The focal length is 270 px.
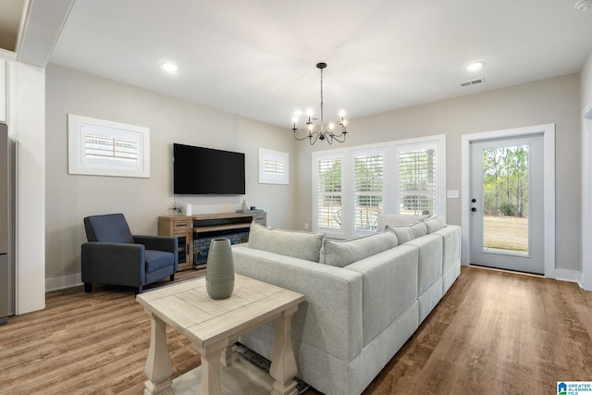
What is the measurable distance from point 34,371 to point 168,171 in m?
3.00

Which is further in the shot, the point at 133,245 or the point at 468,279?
the point at 468,279

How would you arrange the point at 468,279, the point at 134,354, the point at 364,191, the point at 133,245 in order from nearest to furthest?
the point at 134,354, the point at 133,245, the point at 468,279, the point at 364,191

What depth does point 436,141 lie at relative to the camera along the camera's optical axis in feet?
15.2

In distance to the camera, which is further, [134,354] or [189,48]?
[189,48]

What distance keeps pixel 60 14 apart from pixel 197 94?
230 cm

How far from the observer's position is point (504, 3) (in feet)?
7.30

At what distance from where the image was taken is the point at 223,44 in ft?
9.30

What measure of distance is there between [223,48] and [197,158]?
2117mm

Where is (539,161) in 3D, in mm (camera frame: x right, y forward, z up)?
(3433, 3797, 508)

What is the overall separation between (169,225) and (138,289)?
42.1 inches

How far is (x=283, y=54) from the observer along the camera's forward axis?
3006 millimetres

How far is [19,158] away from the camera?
2580 mm

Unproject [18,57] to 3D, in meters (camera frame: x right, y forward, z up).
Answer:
(-2.59, 2.52, 1.30)

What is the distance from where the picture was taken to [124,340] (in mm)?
2115

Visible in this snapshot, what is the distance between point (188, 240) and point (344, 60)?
10.8ft

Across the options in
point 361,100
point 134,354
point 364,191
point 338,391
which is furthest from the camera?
point 364,191

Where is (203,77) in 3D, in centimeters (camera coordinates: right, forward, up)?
(-125, 361, 161)

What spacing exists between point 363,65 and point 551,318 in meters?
3.22

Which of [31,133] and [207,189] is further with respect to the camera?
[207,189]

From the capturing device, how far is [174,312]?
1305 mm

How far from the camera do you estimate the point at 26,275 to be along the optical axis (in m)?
2.61

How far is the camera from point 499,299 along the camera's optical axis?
295 cm
